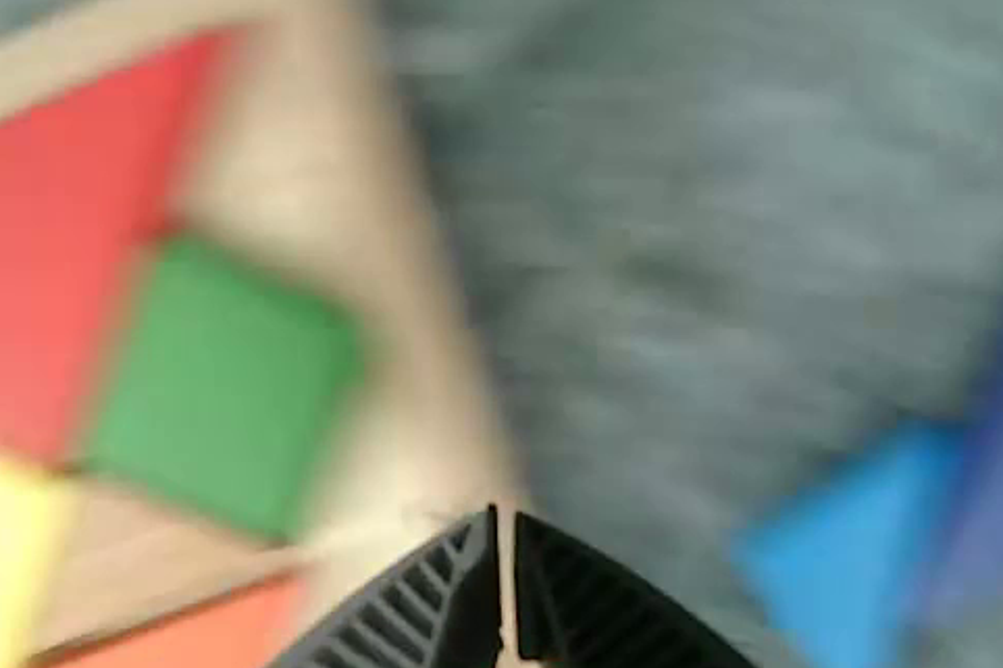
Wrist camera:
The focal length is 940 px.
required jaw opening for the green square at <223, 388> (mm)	33
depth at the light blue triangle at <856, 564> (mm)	138
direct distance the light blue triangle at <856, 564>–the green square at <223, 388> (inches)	4
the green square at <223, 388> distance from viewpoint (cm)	14
